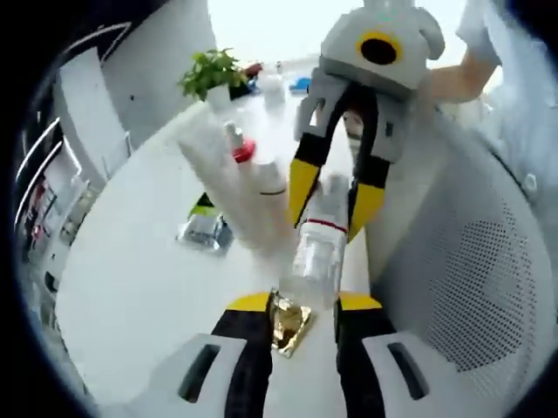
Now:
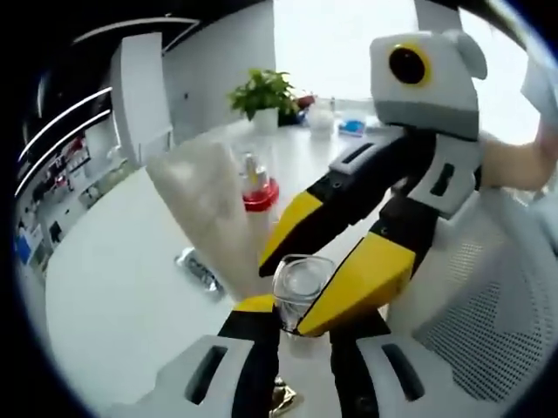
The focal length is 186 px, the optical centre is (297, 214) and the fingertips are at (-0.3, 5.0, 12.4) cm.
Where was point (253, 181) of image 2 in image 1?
[235, 140]
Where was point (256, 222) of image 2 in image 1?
[244, 169]
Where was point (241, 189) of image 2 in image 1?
[230, 147]
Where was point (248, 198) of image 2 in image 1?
[235, 153]
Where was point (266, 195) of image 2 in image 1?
[246, 149]
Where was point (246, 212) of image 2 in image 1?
[237, 164]
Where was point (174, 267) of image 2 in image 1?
[177, 244]
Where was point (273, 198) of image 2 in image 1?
[251, 152]
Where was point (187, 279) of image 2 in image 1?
[191, 249]
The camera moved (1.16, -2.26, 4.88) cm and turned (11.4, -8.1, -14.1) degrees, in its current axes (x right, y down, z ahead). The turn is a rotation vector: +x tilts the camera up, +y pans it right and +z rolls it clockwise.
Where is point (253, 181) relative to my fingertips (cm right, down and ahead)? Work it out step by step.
In image 1: (235, 140)
Lens distortion: too large to triangulate
Estimated depth: about 13.3 cm
Right of the camera: about -3.3 cm
Down from the camera: about -2.5 cm
Offset = (right, down, depth) - fingertips = (-3.3, -2.5, 13.3) - (-0.3, 5.0, 12.4) = (-3.0, -7.5, 0.9) cm
If I closed now, would that point be between the fingertips? no
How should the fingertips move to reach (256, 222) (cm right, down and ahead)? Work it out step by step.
In image 1: (244, 169)
Lens distortion: small
Corrected for the turn = (244, 169) rotated by (-11.4, 8.1, 14.1) degrees = (280, 200)
Shift in x = 280 - 256 = 24 px
Pixels from centre = 280 - 297 = -17 px
Depth = (focal length * move right - pixels from centre * move ahead) / shift = (186 * 1.16 - (-17) * 4.88) / 24 = (215.76 - (-82.96)) / 24 = 298.72 / 24 = 12.4 cm
Right of the camera = (x - centre x) * depth / focal length = (256 - 297) * 12.4 / 186 = -2.7 cm
Down from the camera = (y - centre y) * depth / focal length = (222 - 214) * 12.4 / 186 = 0.5 cm
Offset = (right, down, depth) - fingertips = (-2.7, 0.5, 12.4) - (-0.3, 5.0, 12.4) = (-2.4, -4.5, 0.0) cm
If I closed now, would that point be between the fingertips? no
